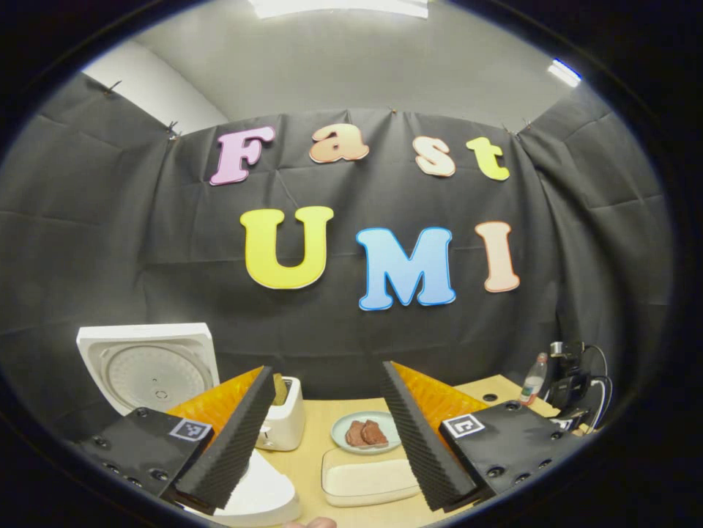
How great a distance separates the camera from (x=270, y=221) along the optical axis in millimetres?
866

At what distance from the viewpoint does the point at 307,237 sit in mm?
865

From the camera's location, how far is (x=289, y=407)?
0.469m

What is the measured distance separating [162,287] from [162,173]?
697 mm

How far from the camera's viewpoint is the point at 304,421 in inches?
23.09

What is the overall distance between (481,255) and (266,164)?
1014 mm

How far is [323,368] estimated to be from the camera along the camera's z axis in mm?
821

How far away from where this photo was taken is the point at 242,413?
81 millimetres

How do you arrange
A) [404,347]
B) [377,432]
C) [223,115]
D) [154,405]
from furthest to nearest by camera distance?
[223,115], [404,347], [377,432], [154,405]

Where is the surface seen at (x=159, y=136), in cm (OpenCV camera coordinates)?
(-104.0, -83.5, 78.3)

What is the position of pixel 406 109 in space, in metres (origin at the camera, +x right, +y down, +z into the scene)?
(0.310, -0.878, 0.920)

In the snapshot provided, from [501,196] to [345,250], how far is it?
78.5 centimetres

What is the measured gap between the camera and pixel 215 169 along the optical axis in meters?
0.889

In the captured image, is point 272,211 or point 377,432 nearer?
point 377,432

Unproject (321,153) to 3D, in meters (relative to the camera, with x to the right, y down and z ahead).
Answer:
(-0.118, -0.543, 0.907)

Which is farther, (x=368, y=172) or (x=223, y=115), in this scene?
(x=223, y=115)

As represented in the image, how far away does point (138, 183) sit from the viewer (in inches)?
27.40

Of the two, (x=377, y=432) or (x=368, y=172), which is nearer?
(x=377, y=432)

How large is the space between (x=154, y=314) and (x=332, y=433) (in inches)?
36.28

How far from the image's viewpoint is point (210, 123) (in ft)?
5.539

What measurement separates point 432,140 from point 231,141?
3.188 feet

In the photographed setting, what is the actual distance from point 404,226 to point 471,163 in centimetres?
52.3

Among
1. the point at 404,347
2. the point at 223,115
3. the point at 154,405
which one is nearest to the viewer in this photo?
the point at 154,405
